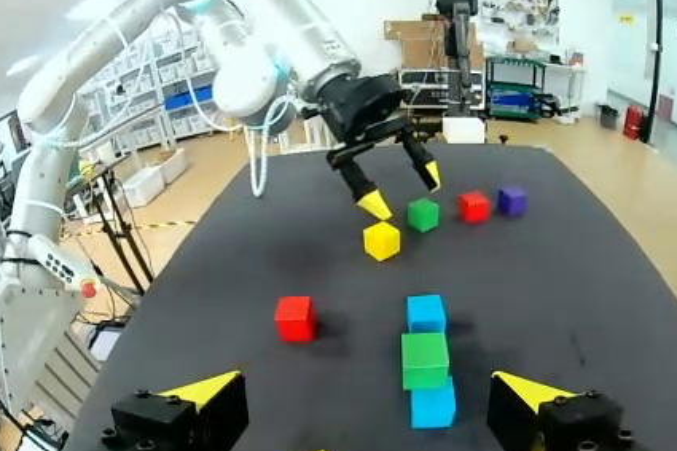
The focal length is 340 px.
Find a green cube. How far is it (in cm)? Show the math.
Position in the image: (424, 349)
Endpoints: (425, 333), (425, 388)
Apparent size = 388 − 333 = 55 px
Real size ≈ 3.8 cm
Distance = focal length × real size / apparent size = 340 × 3.8 / 55 = 23.5 cm
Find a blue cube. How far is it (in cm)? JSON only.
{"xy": [427, 317], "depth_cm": 28.0}
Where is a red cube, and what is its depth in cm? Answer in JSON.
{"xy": [293, 317], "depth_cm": 28.8}
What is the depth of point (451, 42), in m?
2.097
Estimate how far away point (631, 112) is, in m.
3.152
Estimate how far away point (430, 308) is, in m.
0.288
